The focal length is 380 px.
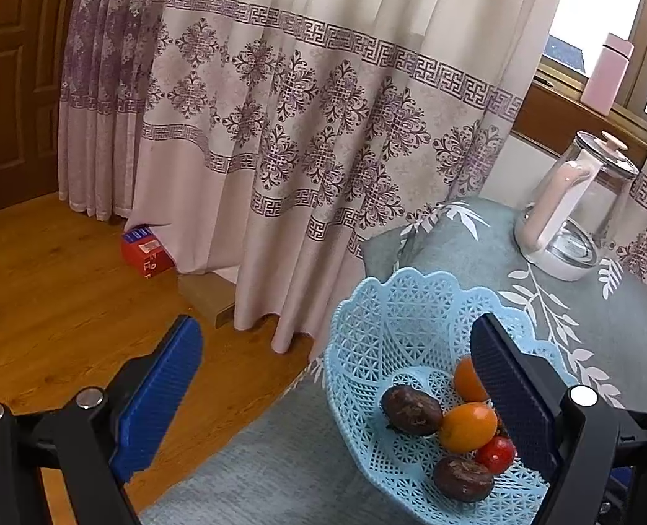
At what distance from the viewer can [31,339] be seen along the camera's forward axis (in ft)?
2.865

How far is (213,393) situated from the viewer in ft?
3.207

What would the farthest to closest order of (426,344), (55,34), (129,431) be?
(55,34) → (426,344) → (129,431)

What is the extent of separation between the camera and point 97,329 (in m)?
0.996

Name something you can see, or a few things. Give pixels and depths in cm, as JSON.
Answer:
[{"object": "wooden floor", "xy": [28, 308], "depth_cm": 94.1}, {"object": "basket", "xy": [400, 320], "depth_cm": 29.4}]

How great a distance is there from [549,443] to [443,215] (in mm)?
500

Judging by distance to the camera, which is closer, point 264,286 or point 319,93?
point 319,93

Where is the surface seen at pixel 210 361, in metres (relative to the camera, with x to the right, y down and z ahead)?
(-0.327, 0.292, 1.053)

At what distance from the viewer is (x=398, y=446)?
0.231 m

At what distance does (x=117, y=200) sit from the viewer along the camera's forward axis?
4.328 ft

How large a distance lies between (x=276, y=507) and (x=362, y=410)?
0.284ft

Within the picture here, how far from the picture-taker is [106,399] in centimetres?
7.3

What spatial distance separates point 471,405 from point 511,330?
0.099 metres

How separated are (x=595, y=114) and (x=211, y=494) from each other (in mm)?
775

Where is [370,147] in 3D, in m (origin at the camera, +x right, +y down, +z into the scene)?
(0.096, -0.237, 0.756)

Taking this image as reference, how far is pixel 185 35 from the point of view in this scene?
2.841 ft

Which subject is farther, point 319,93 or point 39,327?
point 39,327

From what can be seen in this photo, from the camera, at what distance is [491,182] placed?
710 mm
